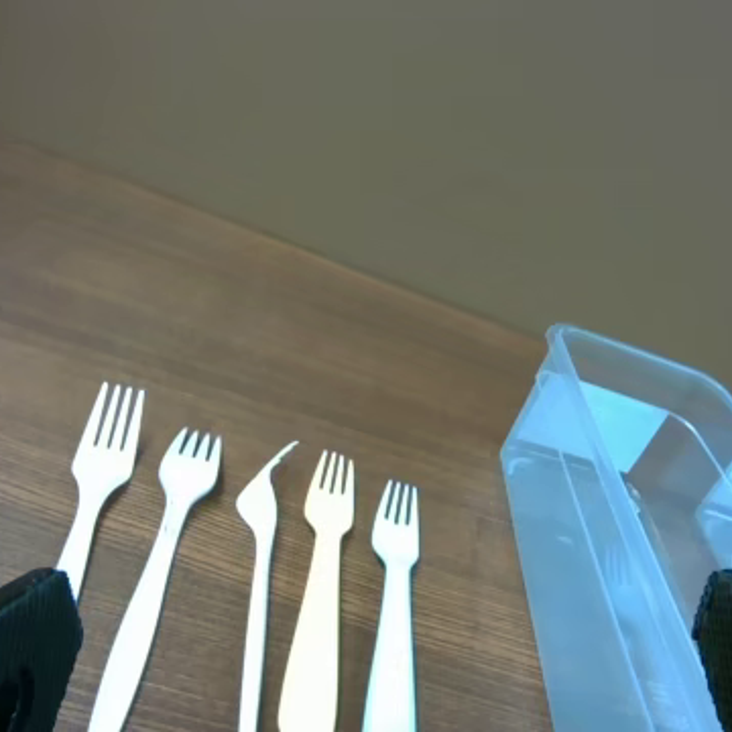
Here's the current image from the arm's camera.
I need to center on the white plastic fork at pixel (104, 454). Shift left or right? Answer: left
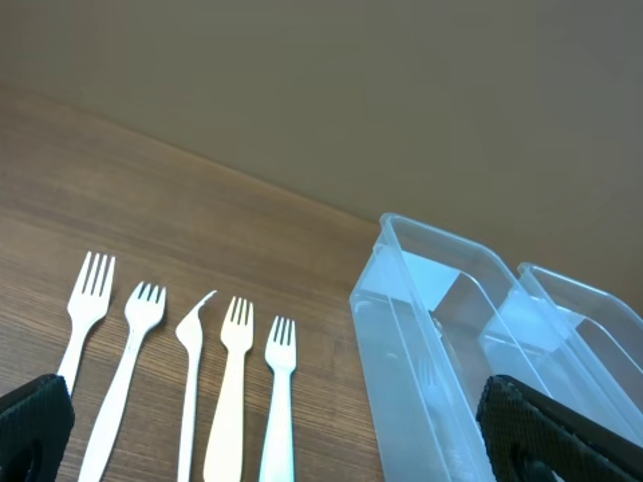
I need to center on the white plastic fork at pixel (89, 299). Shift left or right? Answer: left
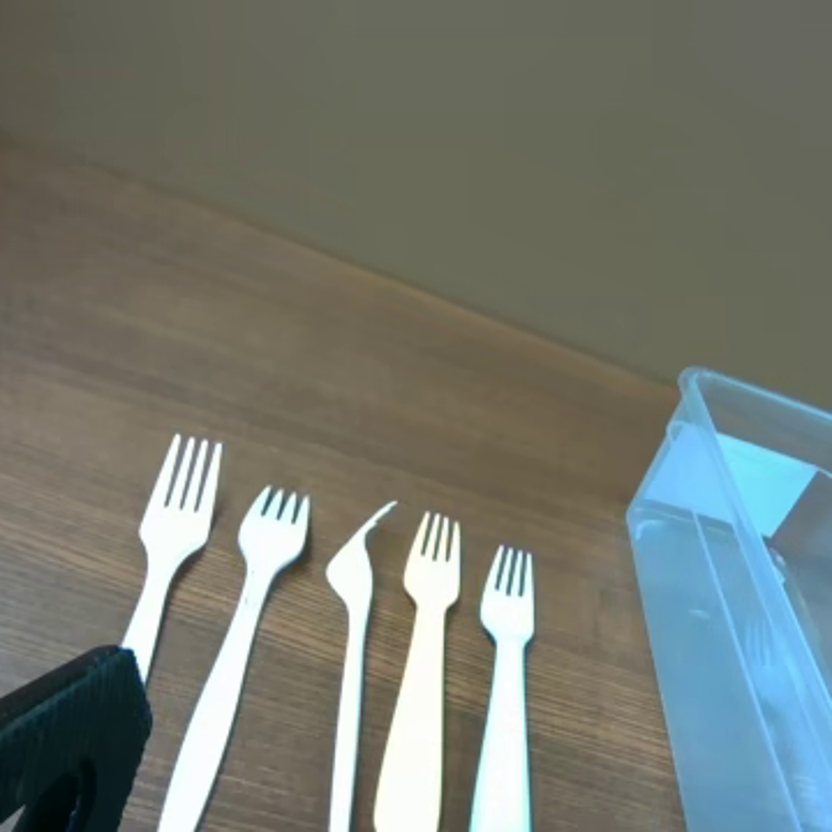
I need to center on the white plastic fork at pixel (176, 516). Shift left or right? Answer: left
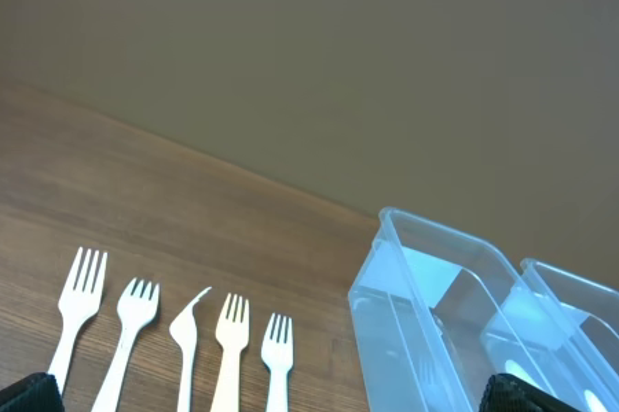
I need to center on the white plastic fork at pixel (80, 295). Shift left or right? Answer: left
